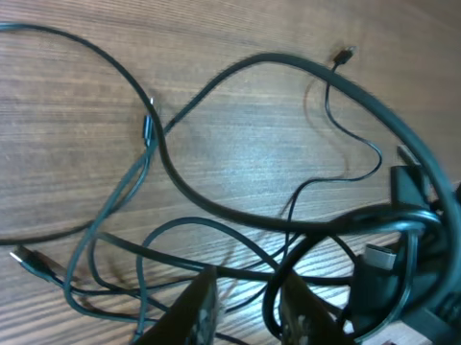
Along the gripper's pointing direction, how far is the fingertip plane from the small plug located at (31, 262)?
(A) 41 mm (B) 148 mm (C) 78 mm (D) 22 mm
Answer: C
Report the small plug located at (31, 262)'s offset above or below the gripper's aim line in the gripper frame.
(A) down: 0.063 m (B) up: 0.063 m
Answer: A
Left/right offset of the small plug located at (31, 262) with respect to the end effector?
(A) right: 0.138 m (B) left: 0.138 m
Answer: B
